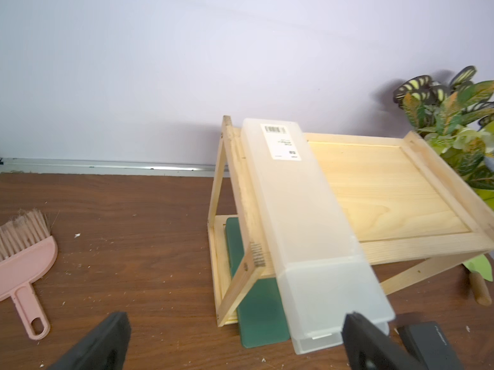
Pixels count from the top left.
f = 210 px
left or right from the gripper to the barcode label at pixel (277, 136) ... Right
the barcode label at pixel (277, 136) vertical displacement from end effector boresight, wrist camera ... 3 cm up
